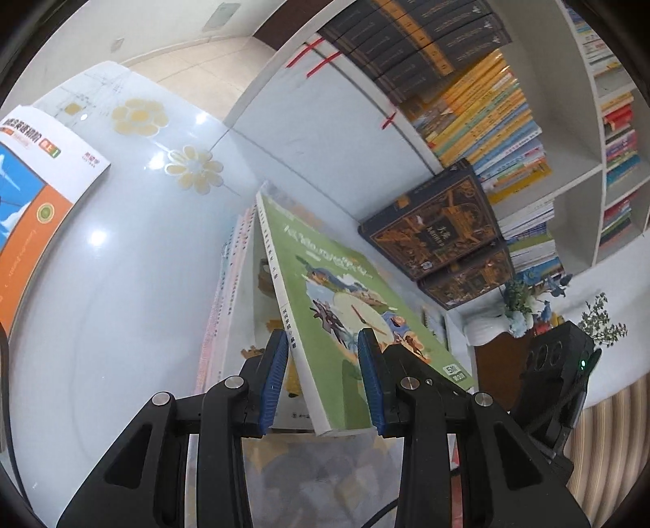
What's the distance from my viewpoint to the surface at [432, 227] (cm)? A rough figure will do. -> About 42 cm from the camera.
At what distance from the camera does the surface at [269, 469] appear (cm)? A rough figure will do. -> Its depth is about 16 cm.
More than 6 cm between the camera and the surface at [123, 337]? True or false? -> True
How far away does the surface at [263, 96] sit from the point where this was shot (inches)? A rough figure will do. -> The surface at [263, 96] sits about 11 in away.
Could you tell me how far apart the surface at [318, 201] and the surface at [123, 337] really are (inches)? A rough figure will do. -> 13 in or so.
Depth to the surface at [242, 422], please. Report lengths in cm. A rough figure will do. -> Roughly 6 cm.
